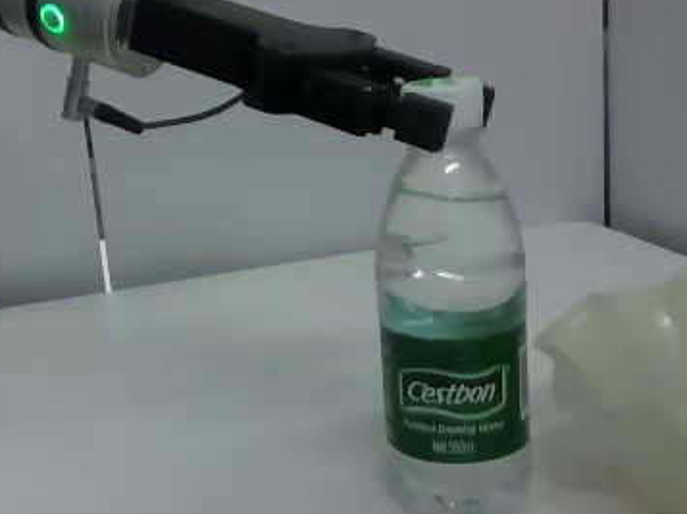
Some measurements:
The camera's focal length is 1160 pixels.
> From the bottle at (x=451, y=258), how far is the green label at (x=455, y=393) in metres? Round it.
0.05
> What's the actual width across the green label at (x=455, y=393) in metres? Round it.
0.06
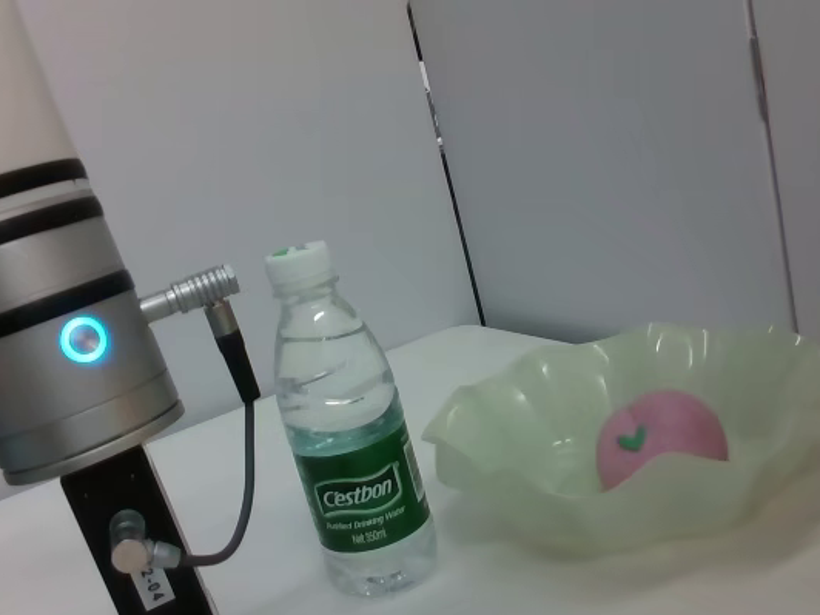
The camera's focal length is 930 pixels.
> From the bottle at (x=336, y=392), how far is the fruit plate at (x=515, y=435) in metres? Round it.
0.16
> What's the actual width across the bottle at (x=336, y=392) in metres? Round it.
0.06
